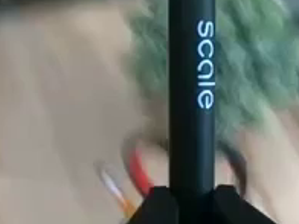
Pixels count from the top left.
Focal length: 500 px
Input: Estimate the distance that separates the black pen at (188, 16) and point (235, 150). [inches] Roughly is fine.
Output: 15 inches.
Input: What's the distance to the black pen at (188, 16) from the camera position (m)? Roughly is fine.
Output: 0.10 metres.
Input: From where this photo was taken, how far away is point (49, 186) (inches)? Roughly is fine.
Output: 17 inches.
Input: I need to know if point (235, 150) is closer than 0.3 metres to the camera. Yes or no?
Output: No.
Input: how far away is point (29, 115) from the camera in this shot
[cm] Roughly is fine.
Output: 45 centimetres.
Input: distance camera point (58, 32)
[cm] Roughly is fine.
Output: 50 centimetres.
